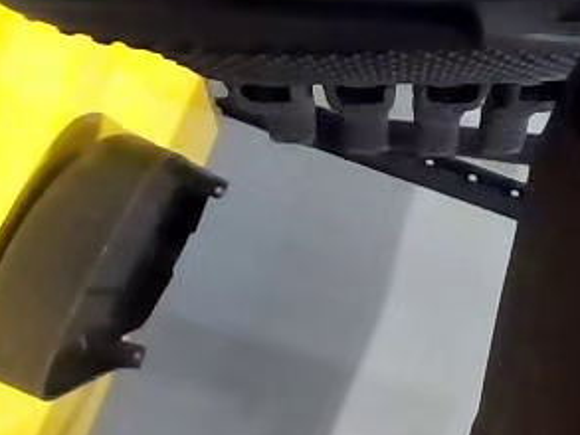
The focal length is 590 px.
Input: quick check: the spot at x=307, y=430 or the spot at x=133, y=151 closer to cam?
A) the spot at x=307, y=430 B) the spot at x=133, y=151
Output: B)
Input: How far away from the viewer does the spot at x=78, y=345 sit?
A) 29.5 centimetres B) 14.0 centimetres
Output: A)
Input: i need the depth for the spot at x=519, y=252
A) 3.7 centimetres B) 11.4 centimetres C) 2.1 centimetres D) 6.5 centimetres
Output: D)
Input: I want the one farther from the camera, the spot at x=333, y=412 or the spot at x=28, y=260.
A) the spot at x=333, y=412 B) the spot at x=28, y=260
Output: A)
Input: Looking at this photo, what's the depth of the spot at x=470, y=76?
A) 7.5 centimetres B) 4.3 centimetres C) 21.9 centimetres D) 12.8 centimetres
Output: A)
